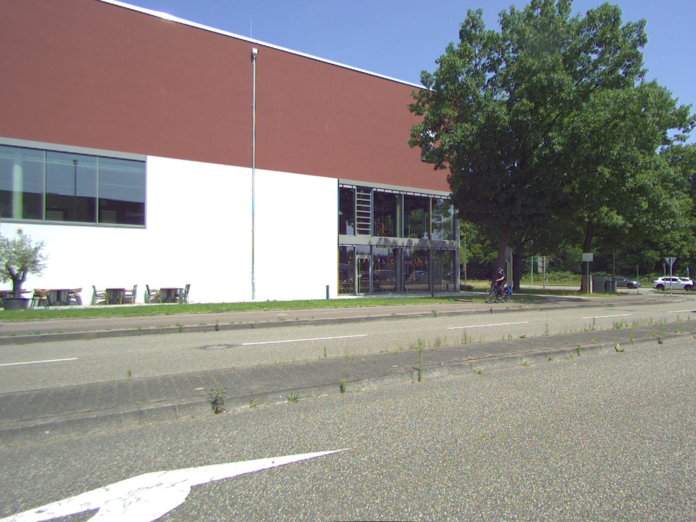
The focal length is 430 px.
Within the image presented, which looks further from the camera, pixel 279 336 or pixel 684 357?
pixel 279 336

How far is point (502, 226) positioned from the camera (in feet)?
81.0

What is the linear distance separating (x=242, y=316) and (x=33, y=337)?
17.2ft

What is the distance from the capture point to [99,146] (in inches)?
852

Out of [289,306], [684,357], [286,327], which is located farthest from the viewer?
[289,306]

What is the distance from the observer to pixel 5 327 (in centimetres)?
1150

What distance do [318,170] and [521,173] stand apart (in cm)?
1196

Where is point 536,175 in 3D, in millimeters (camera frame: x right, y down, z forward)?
(11329, -4971, 25058)

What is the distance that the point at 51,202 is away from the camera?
32802 millimetres

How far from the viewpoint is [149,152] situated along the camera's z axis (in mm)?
22684

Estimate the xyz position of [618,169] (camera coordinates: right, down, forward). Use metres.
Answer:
(14.18, -4.62, 21.48)

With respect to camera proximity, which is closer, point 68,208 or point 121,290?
point 121,290

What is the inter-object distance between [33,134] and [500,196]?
74.0 feet

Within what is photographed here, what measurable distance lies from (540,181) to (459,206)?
15.9 ft

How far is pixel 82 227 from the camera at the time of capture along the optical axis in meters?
21.3

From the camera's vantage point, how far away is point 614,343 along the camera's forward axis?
739 cm

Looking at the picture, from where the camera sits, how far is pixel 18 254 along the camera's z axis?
665 inches

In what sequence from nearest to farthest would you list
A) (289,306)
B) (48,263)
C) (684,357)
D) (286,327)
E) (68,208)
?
(684,357) < (286,327) < (289,306) < (48,263) < (68,208)

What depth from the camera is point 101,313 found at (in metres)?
14.2

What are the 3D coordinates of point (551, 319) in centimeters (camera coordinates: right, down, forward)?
(615, 172, 1253)

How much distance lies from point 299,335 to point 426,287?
2135 centimetres

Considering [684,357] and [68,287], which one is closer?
[684,357]

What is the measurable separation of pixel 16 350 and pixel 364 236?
20889mm
